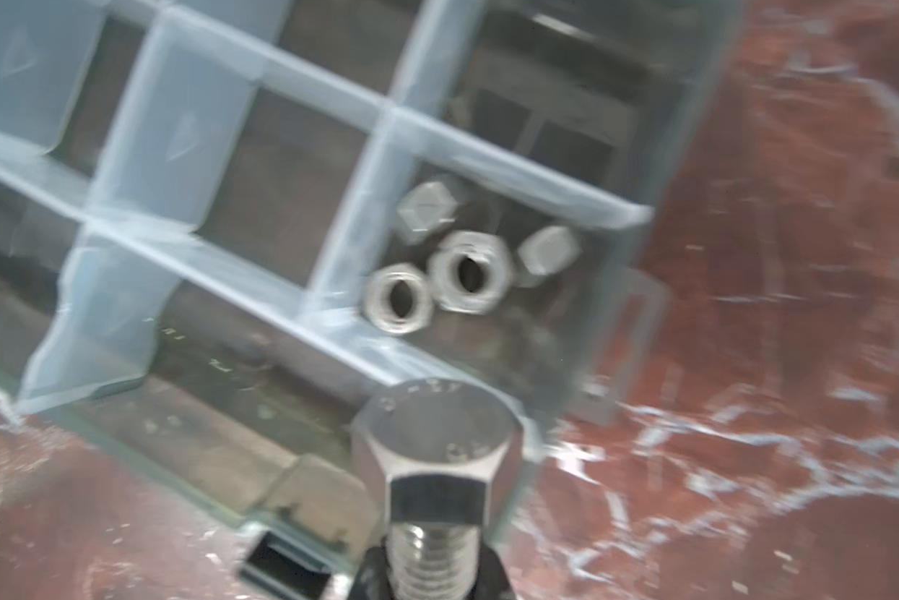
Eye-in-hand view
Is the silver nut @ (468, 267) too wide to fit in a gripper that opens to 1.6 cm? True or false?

true

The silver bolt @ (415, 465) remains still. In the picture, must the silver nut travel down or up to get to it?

down

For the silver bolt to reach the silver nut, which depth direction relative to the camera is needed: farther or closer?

farther

